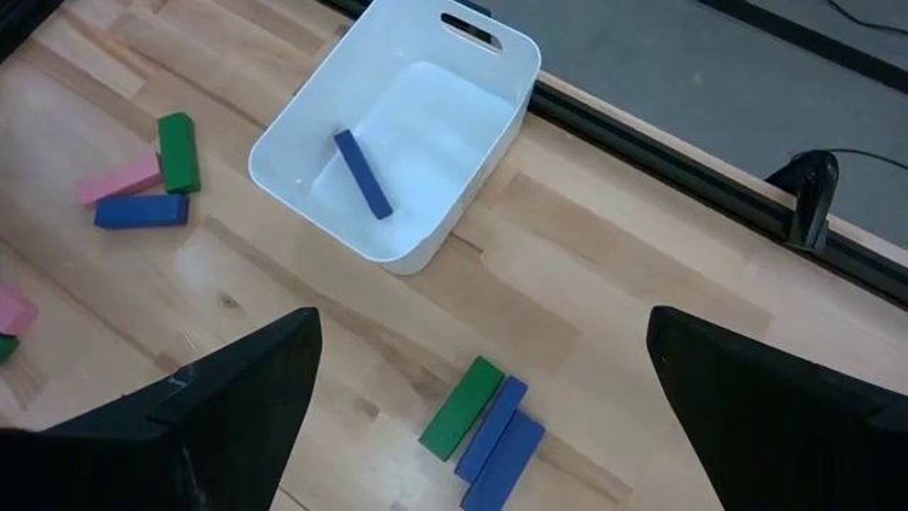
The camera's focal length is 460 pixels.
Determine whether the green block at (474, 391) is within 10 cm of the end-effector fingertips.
no
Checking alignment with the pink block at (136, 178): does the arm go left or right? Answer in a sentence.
Compared with the jaws, the pink block at (136, 178) is off to the left.
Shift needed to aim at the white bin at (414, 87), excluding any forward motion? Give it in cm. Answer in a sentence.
The sideways and vertical offset from the gripper's axis to the white bin is 4.4 cm left and 4.9 cm up.
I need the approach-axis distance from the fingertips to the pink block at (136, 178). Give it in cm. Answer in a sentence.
The along-axis distance from the fingertips to the pink block at (136, 178) works out to 29.9 cm.
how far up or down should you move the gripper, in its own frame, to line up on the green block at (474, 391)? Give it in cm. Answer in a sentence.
The up/down move of the end effector in its own frame that lines it up with the green block at (474, 391) is 15.2 cm down.
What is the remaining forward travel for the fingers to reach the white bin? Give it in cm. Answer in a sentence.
The forward offset of the white bin from the gripper's fingertips along the tool axis is 34.2 cm.
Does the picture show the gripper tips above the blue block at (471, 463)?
Yes.
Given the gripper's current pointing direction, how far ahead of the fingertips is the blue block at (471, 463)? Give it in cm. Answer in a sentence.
Along where the gripper points, the separation between its tips and the blue block at (471, 463) is 14.5 cm.
